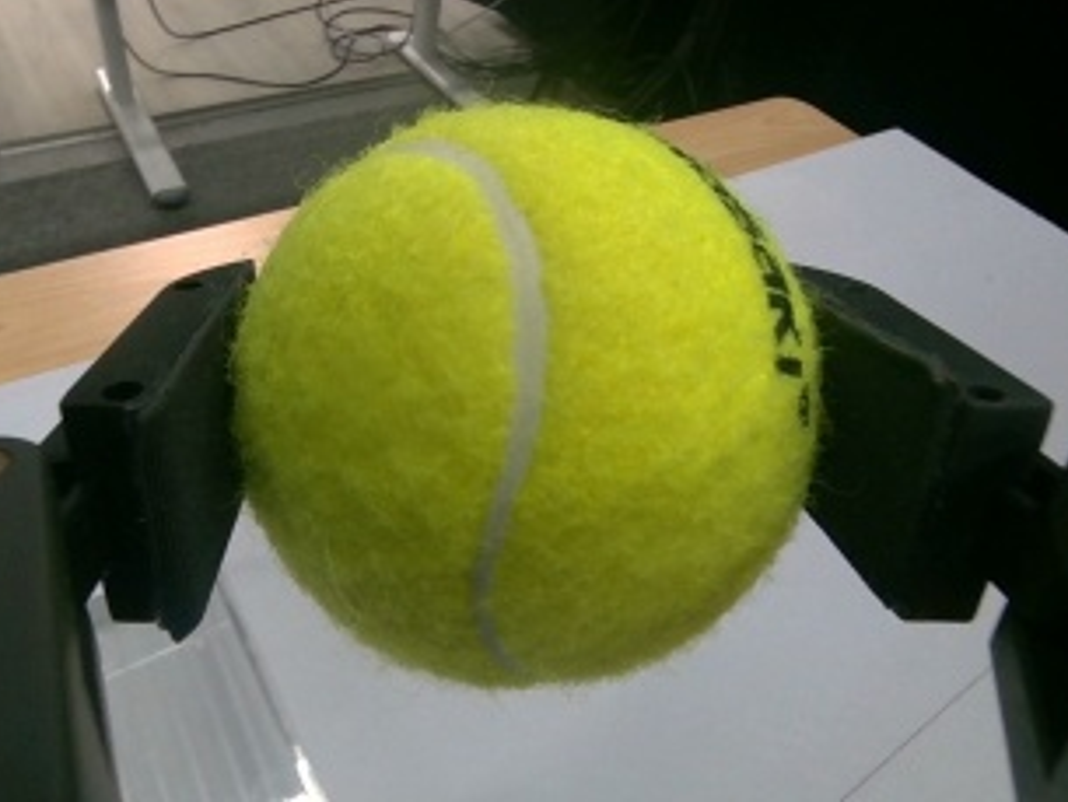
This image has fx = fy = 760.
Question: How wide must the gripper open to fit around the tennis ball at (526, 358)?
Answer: Roughly 6.7cm

